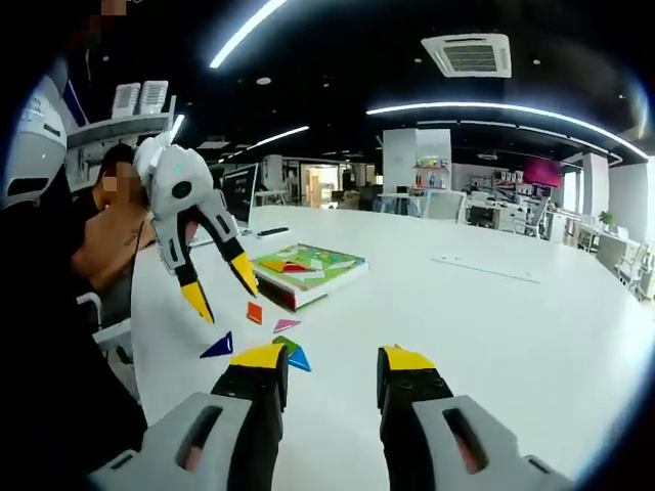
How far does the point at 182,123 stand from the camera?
131.66 inches

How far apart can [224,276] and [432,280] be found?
42.2cm

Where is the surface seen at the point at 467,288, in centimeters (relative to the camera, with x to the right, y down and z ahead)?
(25.0, 7.6, 33.8)

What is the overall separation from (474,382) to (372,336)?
5.39 inches

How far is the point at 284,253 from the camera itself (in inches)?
19.33

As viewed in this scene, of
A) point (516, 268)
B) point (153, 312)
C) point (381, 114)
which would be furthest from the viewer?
point (381, 114)

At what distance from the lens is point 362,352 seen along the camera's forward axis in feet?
0.72

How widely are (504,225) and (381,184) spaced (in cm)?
327.0

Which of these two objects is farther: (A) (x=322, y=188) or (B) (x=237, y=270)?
(A) (x=322, y=188)

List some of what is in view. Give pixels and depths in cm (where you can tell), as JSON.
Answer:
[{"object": "long thin strip", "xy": [481, 268], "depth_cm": 41.6}, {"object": "sheet", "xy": [307, 268], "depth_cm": 39.8}, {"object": "person", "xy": [113, 230]}]

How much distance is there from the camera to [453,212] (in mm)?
1960

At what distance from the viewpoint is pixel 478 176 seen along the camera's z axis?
14.342 feet

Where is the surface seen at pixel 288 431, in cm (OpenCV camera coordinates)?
(-3.5, 14.7, 12.4)

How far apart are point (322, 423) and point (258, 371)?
0.360ft

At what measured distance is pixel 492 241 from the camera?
24.36 inches

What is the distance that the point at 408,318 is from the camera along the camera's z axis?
0.28 m

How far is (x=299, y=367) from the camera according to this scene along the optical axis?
198 mm

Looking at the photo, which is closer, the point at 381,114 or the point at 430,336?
the point at 430,336
